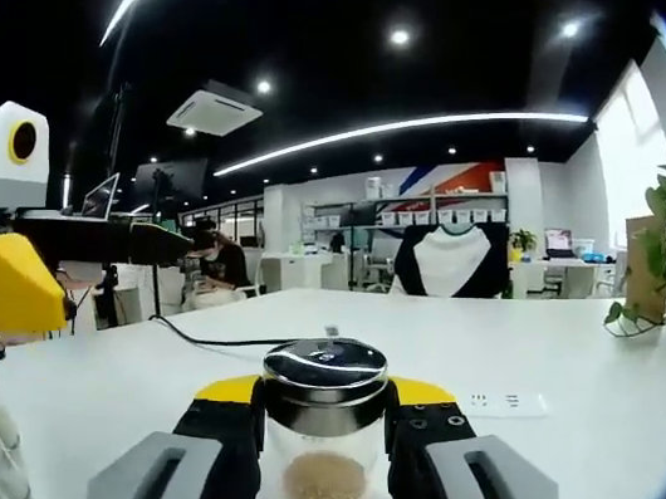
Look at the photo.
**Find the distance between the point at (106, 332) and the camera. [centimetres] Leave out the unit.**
38.7

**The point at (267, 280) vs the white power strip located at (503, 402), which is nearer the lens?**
white power strip located at (503, 402)

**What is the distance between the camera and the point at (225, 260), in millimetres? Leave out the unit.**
1986

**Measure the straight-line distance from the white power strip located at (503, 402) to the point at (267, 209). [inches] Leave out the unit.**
217.1

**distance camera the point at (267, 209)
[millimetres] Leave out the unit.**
5399

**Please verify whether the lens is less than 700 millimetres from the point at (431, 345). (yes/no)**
yes

